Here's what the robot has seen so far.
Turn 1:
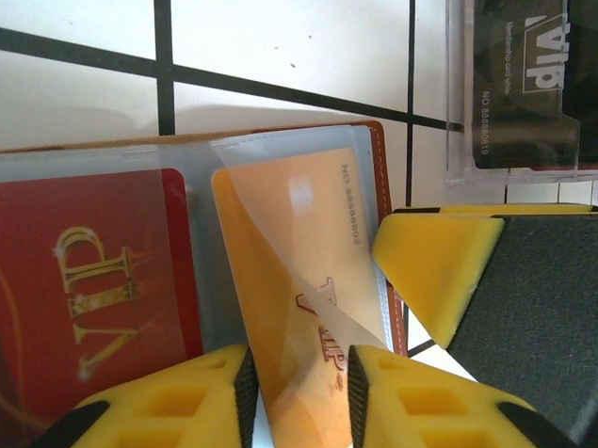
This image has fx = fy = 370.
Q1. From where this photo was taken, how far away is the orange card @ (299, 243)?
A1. About 3.8 inches

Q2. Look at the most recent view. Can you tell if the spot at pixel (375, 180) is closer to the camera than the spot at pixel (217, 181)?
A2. No

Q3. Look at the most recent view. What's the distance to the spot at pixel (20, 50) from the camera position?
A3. About 2.7 inches

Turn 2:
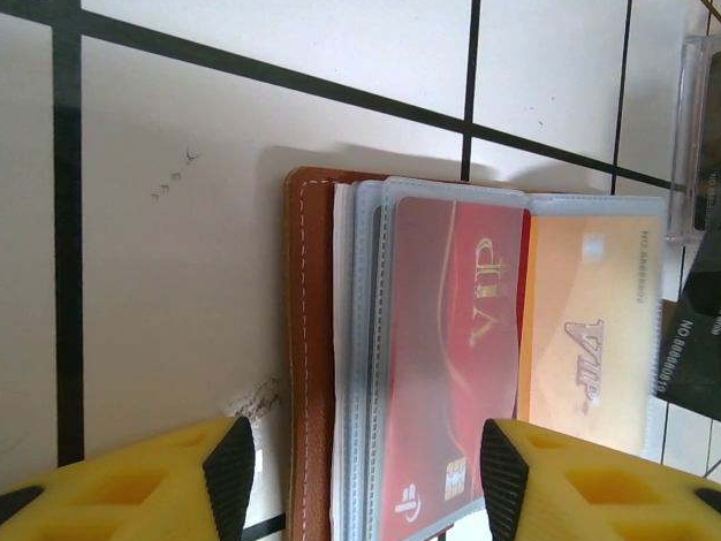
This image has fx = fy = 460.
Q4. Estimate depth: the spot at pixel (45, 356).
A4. About 2.9 inches

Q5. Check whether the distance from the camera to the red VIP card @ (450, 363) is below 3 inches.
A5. No

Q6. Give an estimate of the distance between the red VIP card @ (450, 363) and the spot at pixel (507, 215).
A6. About 1.7 inches

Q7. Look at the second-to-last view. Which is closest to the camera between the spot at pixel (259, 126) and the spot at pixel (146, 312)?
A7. The spot at pixel (146, 312)

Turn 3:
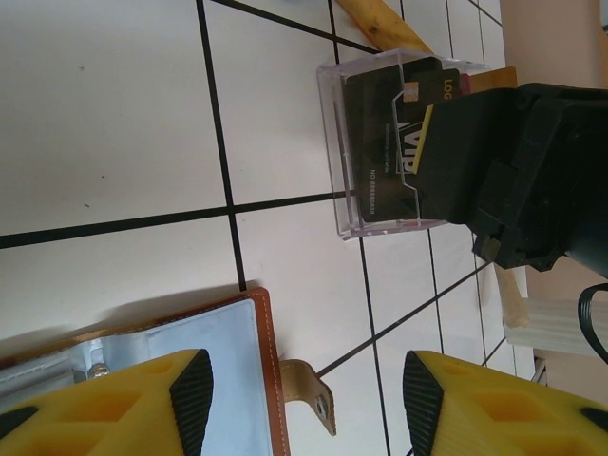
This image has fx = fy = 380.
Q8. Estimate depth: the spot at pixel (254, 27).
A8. About 7.6 inches

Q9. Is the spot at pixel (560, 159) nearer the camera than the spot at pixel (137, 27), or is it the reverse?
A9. The spot at pixel (560, 159)

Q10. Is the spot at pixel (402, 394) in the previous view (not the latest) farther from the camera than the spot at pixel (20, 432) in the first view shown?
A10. Yes

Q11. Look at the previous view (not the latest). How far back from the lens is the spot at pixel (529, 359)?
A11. About 5.6 inches

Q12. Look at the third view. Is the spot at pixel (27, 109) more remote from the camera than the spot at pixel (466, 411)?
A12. Yes

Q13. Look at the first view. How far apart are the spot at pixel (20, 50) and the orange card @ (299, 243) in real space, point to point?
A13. About 2.7 inches

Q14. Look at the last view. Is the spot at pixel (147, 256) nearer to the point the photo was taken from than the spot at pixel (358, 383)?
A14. Yes

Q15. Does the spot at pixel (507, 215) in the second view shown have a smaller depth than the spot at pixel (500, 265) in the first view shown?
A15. No

